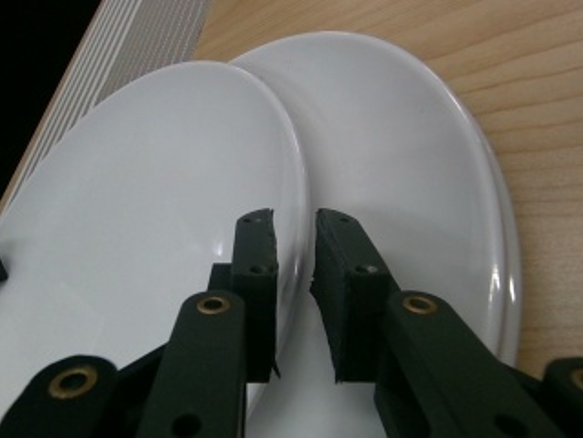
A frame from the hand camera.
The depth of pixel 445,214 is 9.5 cm.
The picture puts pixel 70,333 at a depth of 17.7 cm.
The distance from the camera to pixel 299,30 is 20.4 cm.
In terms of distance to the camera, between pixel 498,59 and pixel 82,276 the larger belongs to pixel 82,276.
